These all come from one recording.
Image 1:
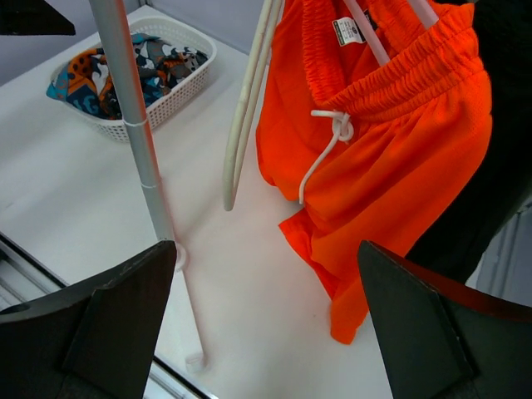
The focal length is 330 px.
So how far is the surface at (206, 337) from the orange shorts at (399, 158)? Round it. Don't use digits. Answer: forty-two centimetres
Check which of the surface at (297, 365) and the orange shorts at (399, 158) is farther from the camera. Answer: the surface at (297, 365)
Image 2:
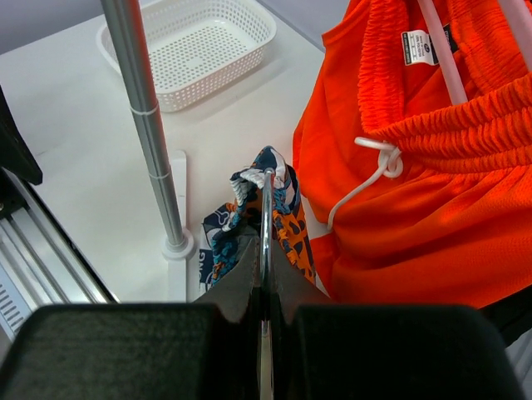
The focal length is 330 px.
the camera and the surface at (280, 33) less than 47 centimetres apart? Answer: no
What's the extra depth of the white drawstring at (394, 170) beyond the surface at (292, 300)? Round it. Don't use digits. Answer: twenty-three centimetres
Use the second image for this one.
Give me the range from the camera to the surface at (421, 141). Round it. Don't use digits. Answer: twenty-five centimetres
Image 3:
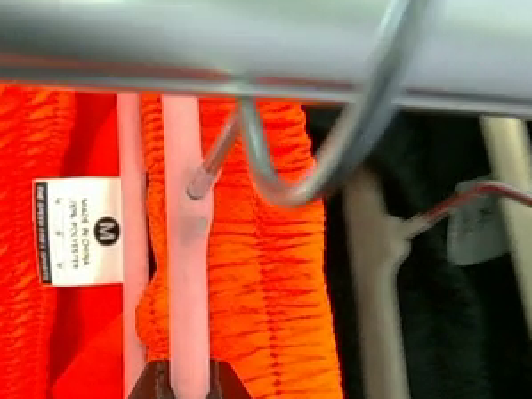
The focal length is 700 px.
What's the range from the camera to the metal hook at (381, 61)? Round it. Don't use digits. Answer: ten centimetres
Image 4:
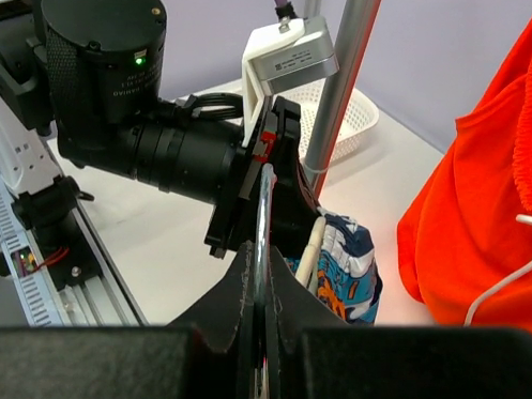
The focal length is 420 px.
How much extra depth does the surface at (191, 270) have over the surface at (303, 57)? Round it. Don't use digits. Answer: forty-six centimetres
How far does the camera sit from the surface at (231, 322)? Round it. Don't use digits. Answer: eight centimetres
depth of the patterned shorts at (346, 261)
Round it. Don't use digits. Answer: twenty-eight centimetres
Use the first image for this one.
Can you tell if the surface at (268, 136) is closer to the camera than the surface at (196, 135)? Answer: yes
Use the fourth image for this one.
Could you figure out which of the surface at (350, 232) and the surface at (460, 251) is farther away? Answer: the surface at (460, 251)
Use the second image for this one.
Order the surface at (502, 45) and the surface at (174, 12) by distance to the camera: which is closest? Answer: the surface at (502, 45)
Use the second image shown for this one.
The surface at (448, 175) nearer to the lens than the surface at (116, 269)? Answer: yes
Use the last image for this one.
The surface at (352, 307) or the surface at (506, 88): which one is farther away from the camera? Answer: the surface at (506, 88)
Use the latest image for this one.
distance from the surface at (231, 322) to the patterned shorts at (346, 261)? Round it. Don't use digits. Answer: twenty-two centimetres
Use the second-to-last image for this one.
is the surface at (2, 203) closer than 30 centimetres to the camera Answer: yes
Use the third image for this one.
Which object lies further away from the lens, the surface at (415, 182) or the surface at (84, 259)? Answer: the surface at (415, 182)
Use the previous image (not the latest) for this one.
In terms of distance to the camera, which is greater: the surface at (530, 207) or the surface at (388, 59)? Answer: the surface at (530, 207)
